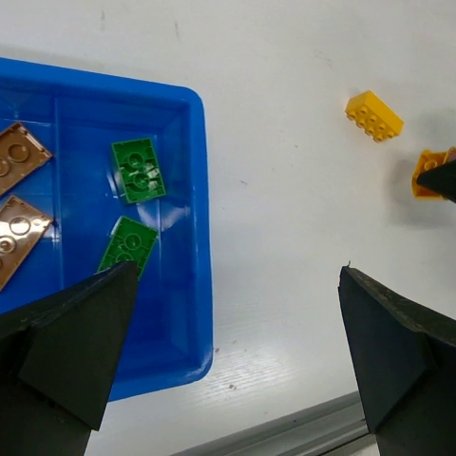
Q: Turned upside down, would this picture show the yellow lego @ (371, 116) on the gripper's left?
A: yes
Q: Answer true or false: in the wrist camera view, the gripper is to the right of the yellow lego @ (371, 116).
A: false
